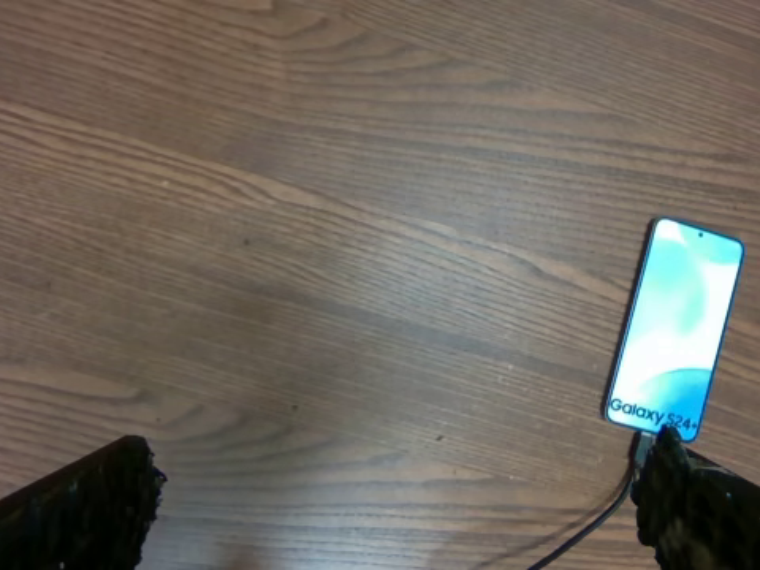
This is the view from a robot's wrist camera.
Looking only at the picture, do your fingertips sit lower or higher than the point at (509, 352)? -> lower
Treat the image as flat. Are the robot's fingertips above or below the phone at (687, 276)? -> below
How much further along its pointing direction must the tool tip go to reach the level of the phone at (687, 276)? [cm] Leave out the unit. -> 27.6
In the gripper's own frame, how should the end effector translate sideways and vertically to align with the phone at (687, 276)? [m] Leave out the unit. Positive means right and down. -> 0.210, 0.090
